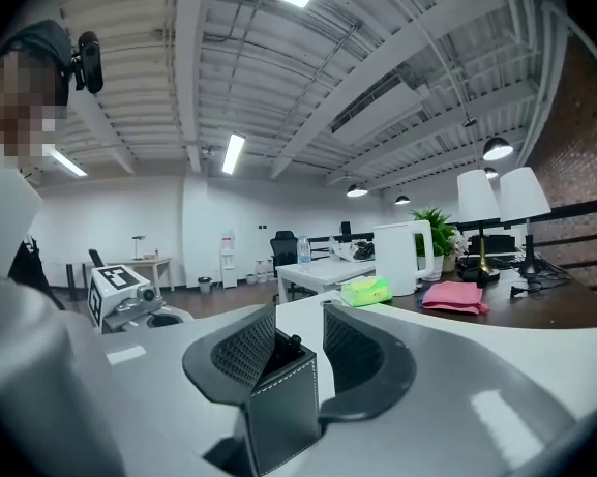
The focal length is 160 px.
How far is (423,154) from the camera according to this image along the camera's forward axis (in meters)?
3.278

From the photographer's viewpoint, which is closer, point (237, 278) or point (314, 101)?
point (314, 101)

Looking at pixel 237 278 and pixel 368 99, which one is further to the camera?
pixel 237 278

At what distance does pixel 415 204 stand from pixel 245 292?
229.28 inches

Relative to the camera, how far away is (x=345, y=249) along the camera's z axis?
48.53 inches

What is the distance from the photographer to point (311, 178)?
14.400 feet

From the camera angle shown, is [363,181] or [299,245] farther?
[363,181]

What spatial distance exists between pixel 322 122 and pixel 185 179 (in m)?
3.002

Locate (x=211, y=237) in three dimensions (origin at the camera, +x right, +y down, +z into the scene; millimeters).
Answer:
(-1920, -9, 3200)

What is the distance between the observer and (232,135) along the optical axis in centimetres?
175.4

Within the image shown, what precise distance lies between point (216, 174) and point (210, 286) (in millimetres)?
2560

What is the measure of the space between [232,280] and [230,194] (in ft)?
6.536

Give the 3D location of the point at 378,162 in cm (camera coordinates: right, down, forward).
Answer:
(225.7, -211.7, 384.6)

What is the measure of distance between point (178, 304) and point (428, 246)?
3.163m

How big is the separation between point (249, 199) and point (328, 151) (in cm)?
221.1

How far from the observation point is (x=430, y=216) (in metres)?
0.472

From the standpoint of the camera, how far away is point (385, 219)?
5599mm

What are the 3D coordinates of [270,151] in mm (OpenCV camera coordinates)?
(-632, -1950, 3188)

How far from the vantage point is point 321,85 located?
1605 millimetres

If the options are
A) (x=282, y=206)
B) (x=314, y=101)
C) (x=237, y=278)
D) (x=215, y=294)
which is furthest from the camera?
(x=282, y=206)

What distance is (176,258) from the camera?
2883 mm

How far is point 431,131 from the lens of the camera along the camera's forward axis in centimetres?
201.7

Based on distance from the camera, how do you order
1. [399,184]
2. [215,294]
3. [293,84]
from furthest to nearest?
1. [399,184]
2. [215,294]
3. [293,84]
